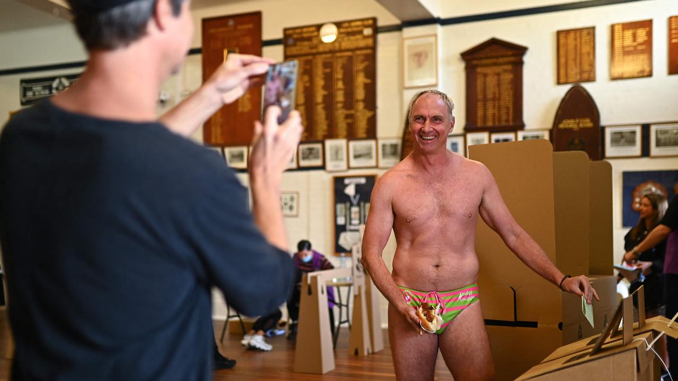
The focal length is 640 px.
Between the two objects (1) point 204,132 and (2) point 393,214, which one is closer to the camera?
(2) point 393,214

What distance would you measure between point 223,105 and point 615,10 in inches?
282

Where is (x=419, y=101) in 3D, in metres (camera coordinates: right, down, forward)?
(0.39, -0.43, 3.08)

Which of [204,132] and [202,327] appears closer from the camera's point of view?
[202,327]

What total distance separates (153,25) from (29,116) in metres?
0.27

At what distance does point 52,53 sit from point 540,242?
9215 millimetres

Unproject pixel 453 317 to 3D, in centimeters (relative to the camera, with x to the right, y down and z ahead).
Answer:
(52, 57, 288)

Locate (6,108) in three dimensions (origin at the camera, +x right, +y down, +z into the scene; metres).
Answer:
(-5.51, -1.36, 10.59)

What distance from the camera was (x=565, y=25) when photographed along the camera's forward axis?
7598 mm

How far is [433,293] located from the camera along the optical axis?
288 centimetres

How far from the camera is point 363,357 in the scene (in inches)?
264

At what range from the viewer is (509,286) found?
3520 mm

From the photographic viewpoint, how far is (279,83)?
1.21m

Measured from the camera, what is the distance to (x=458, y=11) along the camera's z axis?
8.05m

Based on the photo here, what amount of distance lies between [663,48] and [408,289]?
5.76m

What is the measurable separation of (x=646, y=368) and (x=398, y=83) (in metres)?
6.46

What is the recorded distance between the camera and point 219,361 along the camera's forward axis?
6188mm

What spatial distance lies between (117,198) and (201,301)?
24 centimetres

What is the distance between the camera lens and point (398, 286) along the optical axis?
2959 millimetres

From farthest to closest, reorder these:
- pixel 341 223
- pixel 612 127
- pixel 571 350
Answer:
pixel 341 223 > pixel 612 127 > pixel 571 350

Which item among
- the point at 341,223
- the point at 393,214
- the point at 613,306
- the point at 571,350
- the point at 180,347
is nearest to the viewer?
the point at 180,347

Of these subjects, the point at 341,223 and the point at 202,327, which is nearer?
the point at 202,327

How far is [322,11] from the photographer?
8.85 metres
